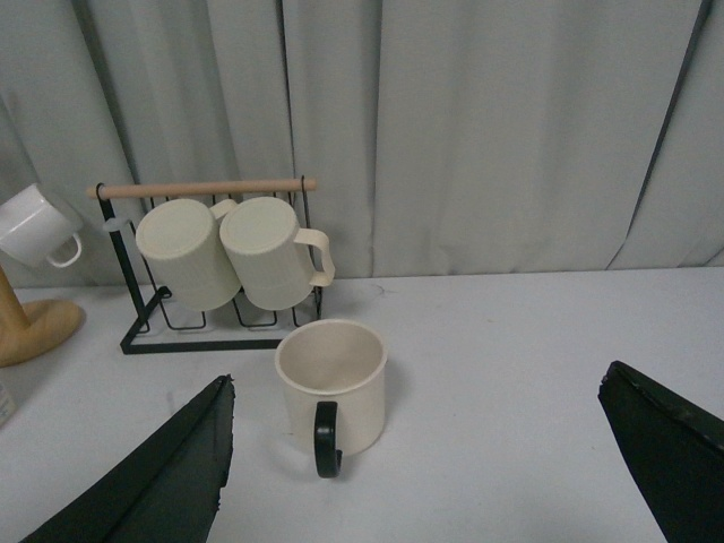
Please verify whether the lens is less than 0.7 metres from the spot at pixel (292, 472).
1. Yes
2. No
1. Yes
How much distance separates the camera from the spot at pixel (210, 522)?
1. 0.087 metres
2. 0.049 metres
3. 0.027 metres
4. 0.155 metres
1. 0.087 metres
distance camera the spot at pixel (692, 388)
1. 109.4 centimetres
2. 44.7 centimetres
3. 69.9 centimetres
2. 44.7 centimetres
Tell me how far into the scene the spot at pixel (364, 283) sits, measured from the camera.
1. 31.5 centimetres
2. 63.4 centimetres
2. 63.4 centimetres
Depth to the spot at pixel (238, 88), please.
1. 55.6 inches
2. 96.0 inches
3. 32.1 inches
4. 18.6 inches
4. 18.6 inches
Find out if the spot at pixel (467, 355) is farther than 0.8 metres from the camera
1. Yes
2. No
2. No
